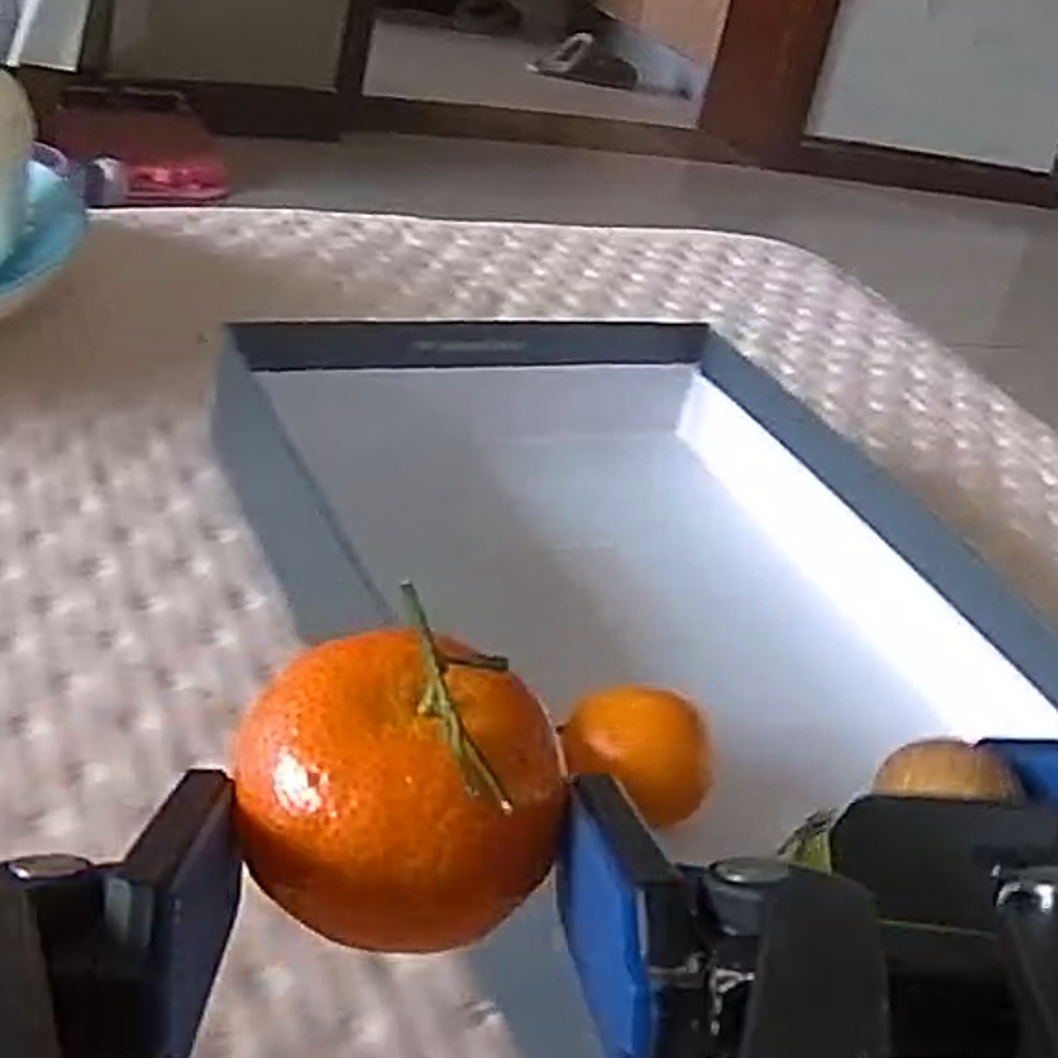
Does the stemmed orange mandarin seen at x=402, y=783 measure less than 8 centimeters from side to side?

Yes.

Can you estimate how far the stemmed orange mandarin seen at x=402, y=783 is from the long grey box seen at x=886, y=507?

Estimated: 28.5 centimeters.

